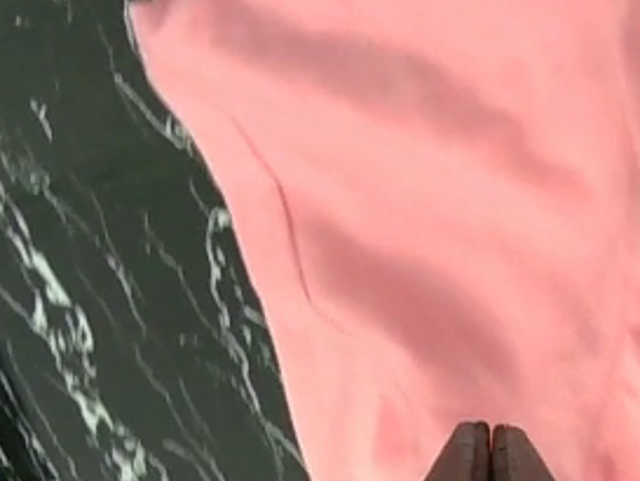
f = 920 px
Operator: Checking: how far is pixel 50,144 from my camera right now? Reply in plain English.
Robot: I'd say 38.6 cm.
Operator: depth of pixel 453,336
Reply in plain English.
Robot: That's 23.4 cm.
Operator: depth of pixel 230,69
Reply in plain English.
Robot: The camera is 27.0 cm from pixel 230,69.
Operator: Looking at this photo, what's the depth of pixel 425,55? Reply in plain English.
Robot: 21.9 cm.
